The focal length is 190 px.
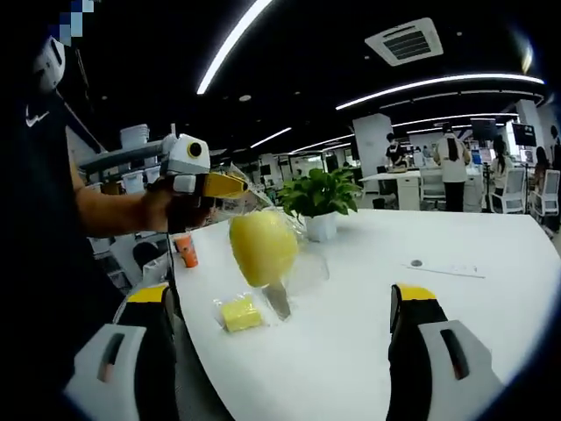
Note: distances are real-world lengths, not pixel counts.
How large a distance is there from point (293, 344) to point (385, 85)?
14.423 ft

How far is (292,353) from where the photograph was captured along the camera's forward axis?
0.27m

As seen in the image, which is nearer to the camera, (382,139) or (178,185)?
(178,185)

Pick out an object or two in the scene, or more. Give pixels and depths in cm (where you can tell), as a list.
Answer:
- small yellow silicone block [238, 312]: 37.4 cm
- white table [359, 298]: 39.1 cm
- larger yellow block [262, 246]
- potted plant [318, 194]: 72.4 cm

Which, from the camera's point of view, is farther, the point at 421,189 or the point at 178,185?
the point at 421,189

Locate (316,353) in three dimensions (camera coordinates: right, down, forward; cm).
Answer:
(6.4, 27.6, 26.3)

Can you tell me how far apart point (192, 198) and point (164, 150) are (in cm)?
10.0

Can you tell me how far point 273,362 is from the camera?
0.844ft

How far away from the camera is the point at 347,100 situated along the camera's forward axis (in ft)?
12.10

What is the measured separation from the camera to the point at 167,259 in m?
1.14

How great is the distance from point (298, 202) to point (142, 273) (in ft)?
4.25

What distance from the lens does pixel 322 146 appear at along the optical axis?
5467mm

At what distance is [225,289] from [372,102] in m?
5.35

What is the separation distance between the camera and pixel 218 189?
190 mm

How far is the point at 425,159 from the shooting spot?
3905 millimetres

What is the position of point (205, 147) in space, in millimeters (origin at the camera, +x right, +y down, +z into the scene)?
(-126, -98, 274)

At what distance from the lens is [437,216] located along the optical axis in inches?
27.83

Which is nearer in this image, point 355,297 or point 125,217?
point 125,217
